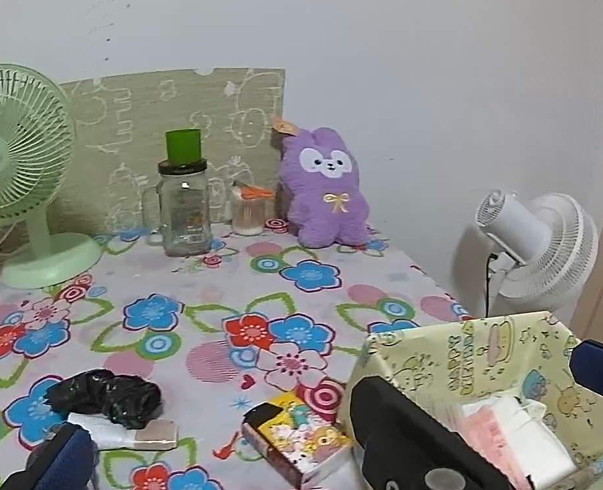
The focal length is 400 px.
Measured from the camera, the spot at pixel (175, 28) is 581 mm away.
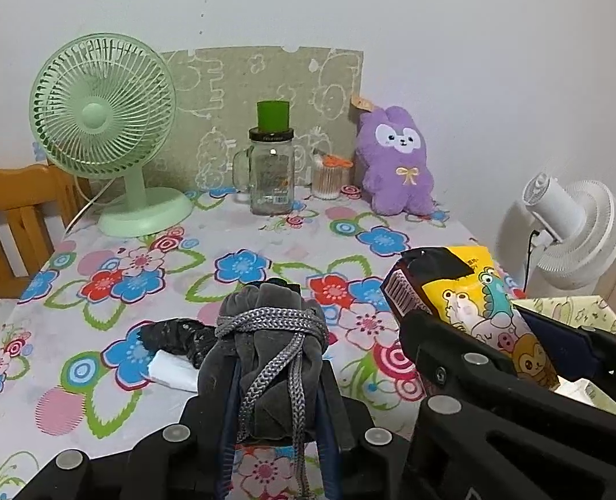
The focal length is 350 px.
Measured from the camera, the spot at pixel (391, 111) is 645 mm away.
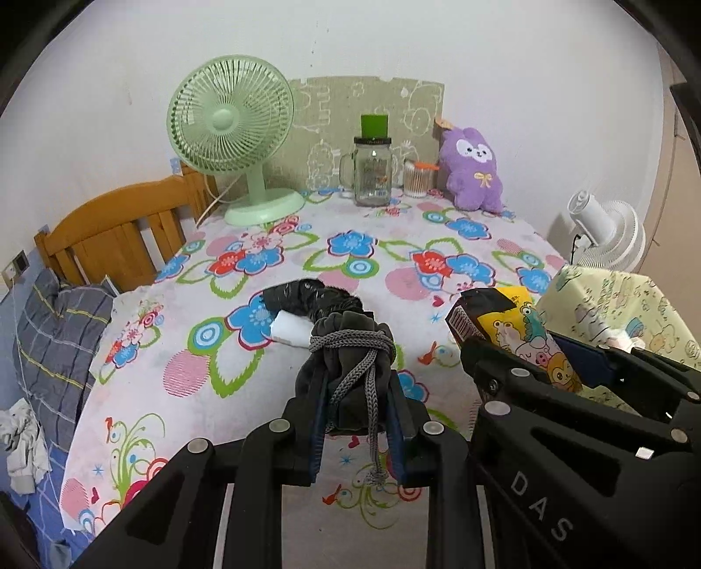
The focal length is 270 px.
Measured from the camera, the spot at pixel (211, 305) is 297 mm away.
